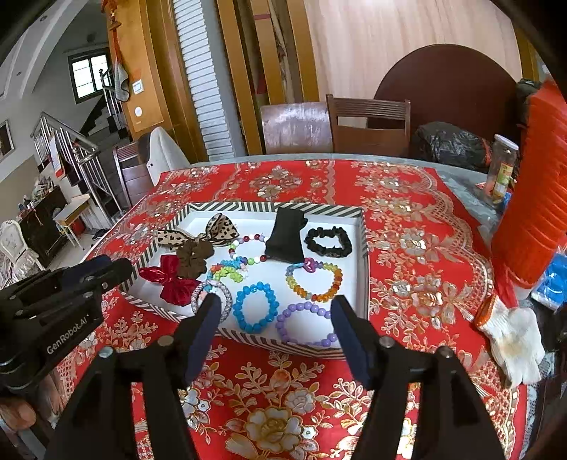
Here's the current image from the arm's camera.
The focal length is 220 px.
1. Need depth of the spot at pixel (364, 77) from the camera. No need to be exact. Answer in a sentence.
From where the picture was taken, the spot at pixel (364, 77) is about 0.81 m away.
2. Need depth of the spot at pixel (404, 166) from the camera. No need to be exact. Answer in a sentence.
From where the picture was taken, the spot at pixel (404, 166) is about 0.49 m away.
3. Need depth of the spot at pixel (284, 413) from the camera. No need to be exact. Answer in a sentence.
From where the picture was taken, the spot at pixel (284, 413) is about 0.16 m away.
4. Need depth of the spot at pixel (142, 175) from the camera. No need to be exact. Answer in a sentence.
From where the picture was taken, the spot at pixel (142, 175) is about 1.01 m away.
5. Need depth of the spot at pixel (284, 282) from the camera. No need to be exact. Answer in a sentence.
From where the picture was taken, the spot at pixel (284, 282) is about 0.28 m away.
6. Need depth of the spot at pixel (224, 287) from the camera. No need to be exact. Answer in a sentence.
From where the picture was taken, the spot at pixel (224, 287) is about 0.28 m away.
